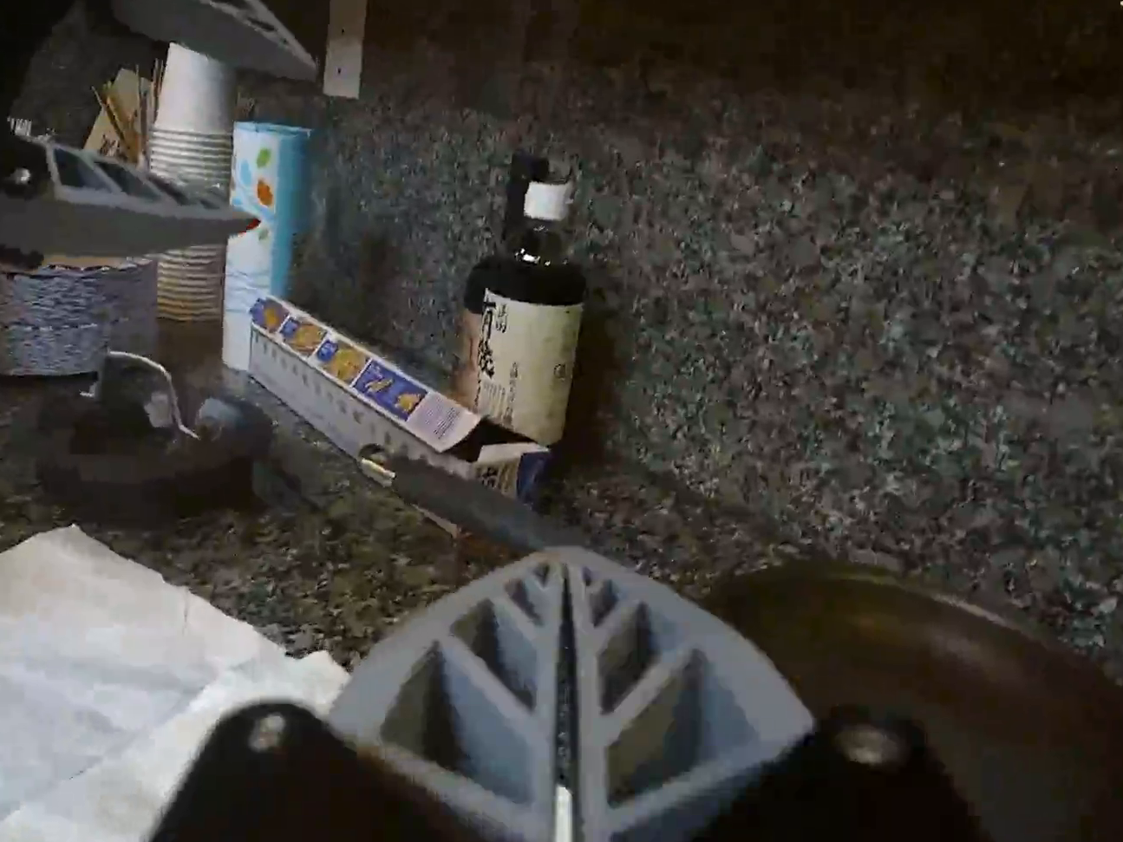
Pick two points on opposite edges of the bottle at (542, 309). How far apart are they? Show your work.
Actual size ≈ 6.7 cm
Endpoints: (482, 302), (581, 315)
Size in pixels = √((581 − 482)² + (315 − 302)²) = 100 px
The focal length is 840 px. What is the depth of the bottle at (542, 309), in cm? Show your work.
Depth = focal length × actual size / size in pixels = 840 × 6.7 / 100 = 56.3 cm
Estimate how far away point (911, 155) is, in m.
0.481
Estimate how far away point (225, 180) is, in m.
0.818
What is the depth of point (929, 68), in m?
0.469
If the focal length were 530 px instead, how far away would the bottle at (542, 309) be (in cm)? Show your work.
Depth = focal length × actual size / size in pixels = 530 × 6.7 / 100 = 35.5 cm
